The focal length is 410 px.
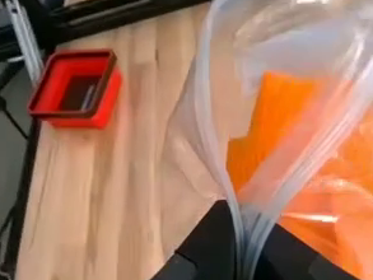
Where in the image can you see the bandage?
(330,172)

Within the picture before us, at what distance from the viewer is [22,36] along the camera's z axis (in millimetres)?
664

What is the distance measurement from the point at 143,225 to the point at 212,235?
42.1 centimetres

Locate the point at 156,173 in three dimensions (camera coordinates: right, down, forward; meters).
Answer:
(-0.038, 0.043, 0.526)

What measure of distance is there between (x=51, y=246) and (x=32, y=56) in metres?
0.316

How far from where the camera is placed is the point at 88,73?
24.93 inches

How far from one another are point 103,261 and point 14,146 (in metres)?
1.350

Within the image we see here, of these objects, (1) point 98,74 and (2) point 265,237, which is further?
(1) point 98,74

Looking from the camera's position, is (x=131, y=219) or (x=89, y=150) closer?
(x=131, y=219)

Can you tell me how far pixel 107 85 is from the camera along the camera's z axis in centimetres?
58.2

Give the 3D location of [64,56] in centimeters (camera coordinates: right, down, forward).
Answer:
(-18.5, -12.6, 63.5)

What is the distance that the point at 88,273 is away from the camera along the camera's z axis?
483 millimetres

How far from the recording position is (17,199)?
22.65 inches

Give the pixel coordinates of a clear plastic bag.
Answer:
(317, 70)

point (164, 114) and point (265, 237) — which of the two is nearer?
point (265, 237)

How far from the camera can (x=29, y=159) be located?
1.995ft

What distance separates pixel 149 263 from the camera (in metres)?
0.465

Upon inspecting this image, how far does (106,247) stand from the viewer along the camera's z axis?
493 millimetres

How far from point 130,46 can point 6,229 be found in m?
0.330
